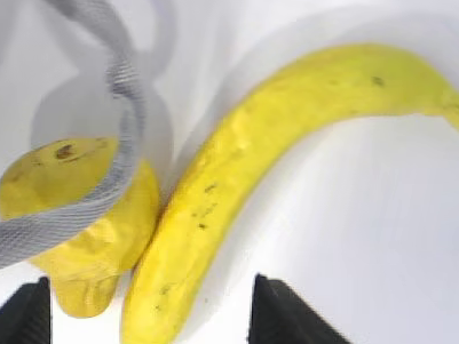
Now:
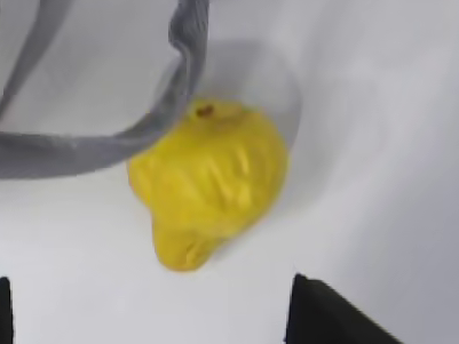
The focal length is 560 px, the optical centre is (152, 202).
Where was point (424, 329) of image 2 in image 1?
out of view
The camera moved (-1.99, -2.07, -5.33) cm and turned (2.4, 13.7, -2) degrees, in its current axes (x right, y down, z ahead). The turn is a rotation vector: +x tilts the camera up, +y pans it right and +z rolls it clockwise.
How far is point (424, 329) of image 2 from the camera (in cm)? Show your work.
In image 1: out of view, so can't triangulate
Depth by eye ≈ 33.0 cm
